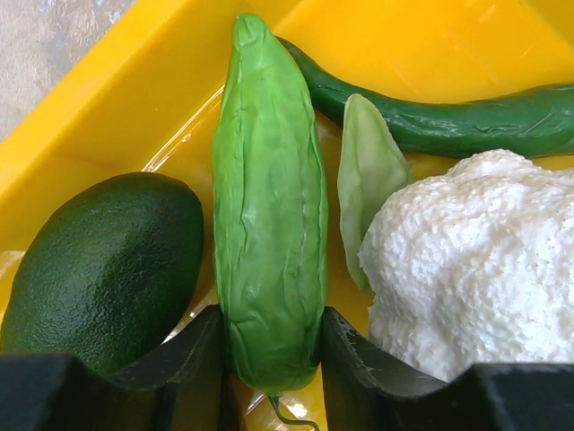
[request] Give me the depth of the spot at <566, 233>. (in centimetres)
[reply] 9.7 cm
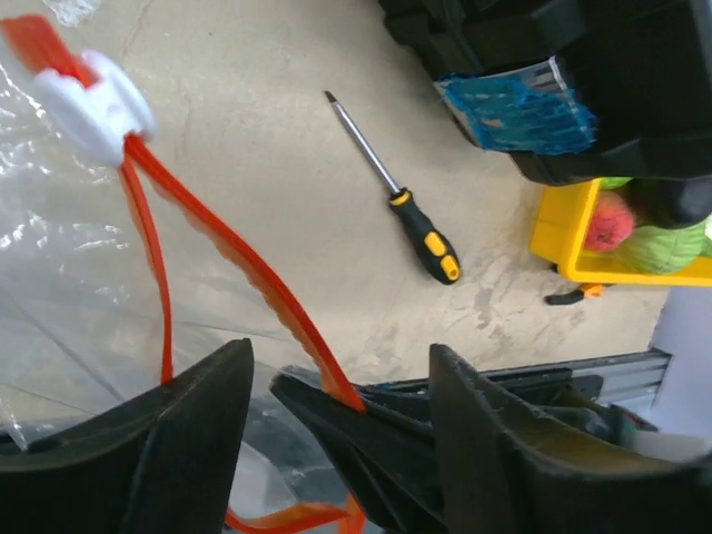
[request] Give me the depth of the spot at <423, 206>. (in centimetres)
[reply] 41.8 cm
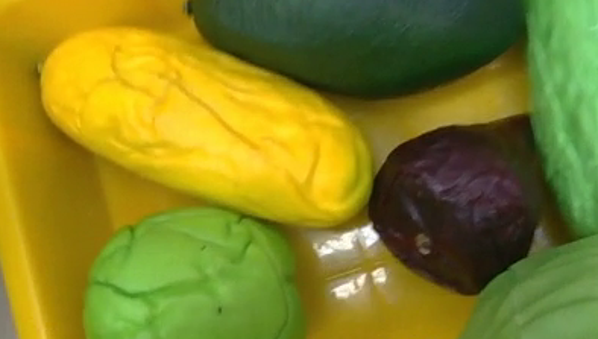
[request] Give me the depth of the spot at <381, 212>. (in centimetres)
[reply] 20.8 cm
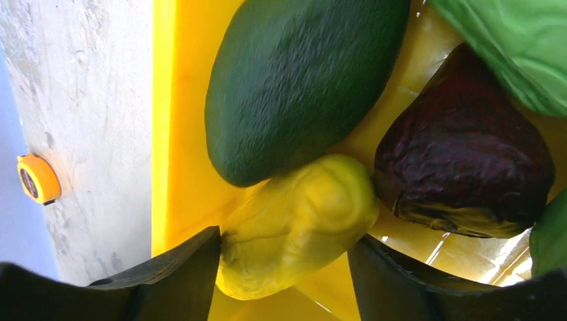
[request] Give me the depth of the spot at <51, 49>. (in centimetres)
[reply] 25.8 cm
